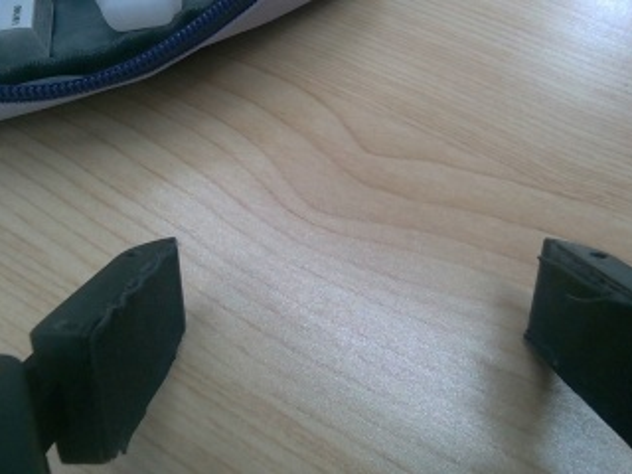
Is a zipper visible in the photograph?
Yes, a zipper is visible.

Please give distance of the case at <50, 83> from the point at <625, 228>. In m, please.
0.153

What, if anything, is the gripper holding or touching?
The gripper is not holding any object.

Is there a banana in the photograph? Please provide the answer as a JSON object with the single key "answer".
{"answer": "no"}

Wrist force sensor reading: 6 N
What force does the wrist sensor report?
6 N

